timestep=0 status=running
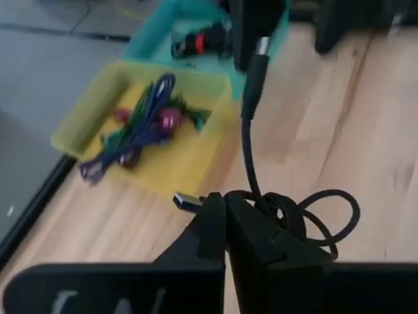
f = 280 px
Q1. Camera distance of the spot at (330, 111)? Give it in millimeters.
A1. 394 mm.

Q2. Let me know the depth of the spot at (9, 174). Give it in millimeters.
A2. 1904 mm.

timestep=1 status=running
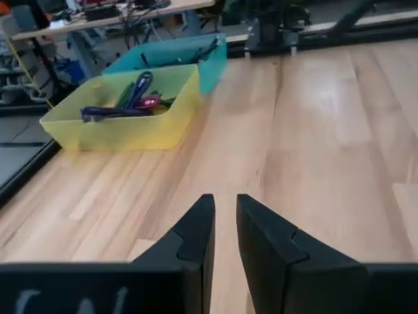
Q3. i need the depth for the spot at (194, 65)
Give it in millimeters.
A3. 537 mm.

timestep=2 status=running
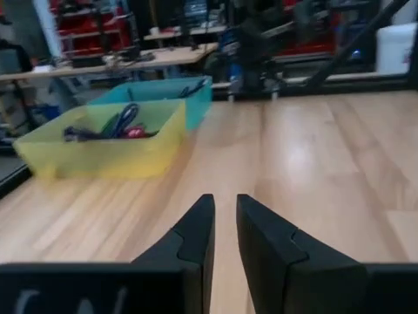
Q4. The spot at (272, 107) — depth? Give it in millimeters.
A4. 648 mm.

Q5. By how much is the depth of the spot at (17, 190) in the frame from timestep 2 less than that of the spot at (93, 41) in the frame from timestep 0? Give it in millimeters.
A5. 1985 mm.

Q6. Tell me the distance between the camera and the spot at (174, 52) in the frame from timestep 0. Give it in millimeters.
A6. 542 mm.

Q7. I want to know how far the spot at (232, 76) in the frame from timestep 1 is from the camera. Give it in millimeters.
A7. 629 mm.

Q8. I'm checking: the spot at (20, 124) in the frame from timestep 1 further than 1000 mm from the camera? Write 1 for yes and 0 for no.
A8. 1

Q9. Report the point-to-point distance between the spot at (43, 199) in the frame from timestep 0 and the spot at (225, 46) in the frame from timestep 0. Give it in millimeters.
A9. 412 mm.

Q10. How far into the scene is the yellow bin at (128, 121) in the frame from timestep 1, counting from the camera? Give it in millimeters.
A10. 426 mm.

